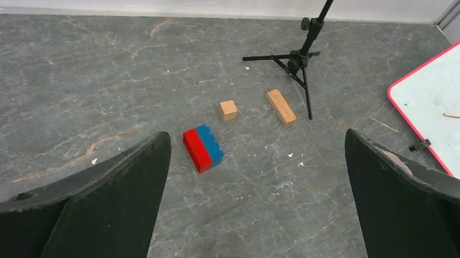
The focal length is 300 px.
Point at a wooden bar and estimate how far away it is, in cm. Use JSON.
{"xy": [281, 106], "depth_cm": 57.4}
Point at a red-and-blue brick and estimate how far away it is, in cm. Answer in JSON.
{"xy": [203, 147], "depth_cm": 47.3}
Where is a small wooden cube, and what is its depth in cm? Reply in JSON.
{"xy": [228, 110], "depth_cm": 52.9}
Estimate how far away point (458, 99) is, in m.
0.60
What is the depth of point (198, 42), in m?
0.63
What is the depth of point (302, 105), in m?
0.61
